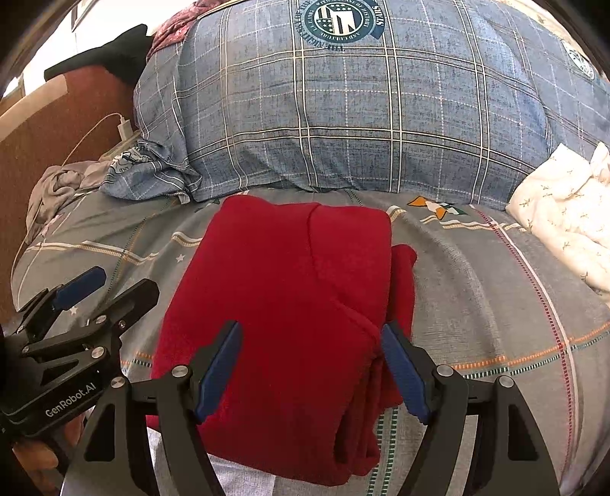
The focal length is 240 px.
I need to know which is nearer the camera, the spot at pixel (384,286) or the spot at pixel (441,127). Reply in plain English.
The spot at pixel (384,286), I think.
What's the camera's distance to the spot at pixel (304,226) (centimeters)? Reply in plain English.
Somewhere near 20.3 cm.
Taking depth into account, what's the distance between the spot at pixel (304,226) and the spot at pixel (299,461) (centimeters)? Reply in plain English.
Roughly 17.6 cm in a straight line.
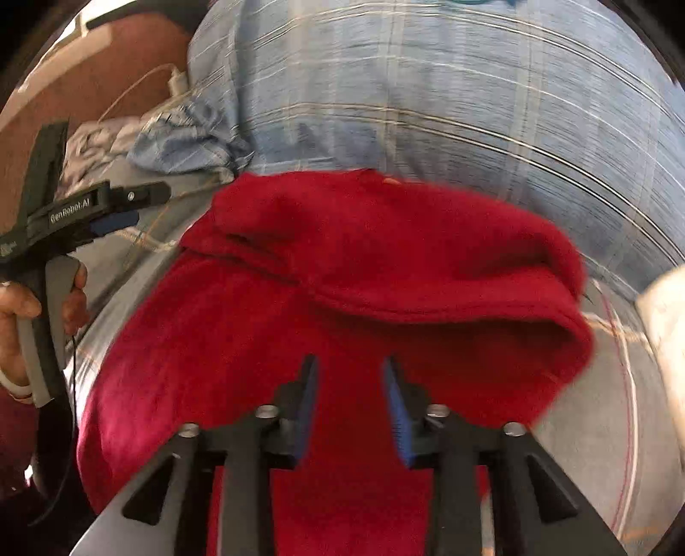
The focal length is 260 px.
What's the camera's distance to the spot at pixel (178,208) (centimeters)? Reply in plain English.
Somewhere near 35.5 cm.
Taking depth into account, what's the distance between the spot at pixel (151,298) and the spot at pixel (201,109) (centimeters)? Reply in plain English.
Roughly 39.3 cm in a straight line.
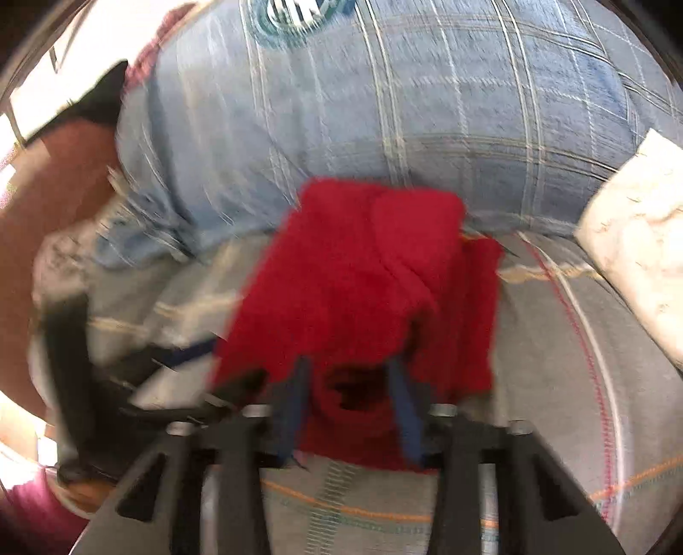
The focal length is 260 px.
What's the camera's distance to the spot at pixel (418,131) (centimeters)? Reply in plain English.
Somewhere near 22.9 cm.
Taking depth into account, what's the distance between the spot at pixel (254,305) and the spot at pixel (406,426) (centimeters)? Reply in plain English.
Roughly 15.7 cm in a straight line.
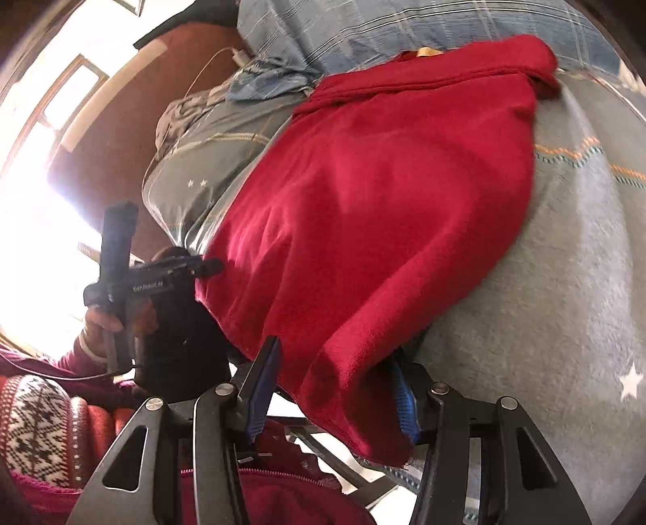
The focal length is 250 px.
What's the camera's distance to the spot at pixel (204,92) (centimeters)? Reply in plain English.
Somewhere near 51.3 cm.
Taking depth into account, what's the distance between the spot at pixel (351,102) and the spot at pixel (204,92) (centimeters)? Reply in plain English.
Roughly 56.2 cm in a straight line.
